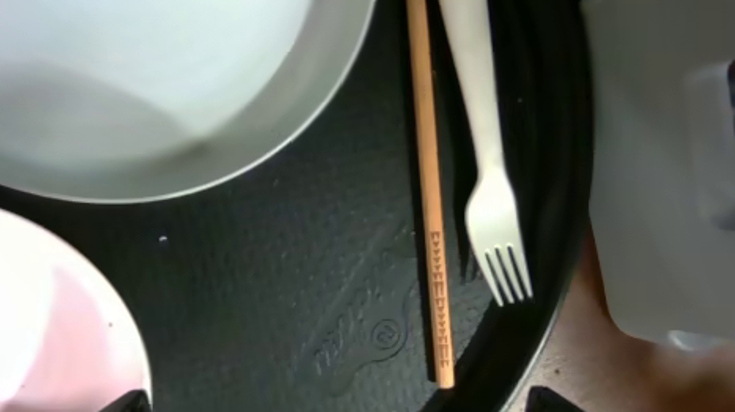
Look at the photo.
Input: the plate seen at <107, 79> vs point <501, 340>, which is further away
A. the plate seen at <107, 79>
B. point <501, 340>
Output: B.
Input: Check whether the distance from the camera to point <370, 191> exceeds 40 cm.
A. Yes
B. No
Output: B.
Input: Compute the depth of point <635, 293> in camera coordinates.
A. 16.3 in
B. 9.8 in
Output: B.
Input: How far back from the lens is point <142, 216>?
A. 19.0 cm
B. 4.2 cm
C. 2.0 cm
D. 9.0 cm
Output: A.
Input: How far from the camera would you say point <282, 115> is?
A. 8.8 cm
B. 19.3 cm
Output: B.
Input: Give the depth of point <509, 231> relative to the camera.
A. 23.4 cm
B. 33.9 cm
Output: A.
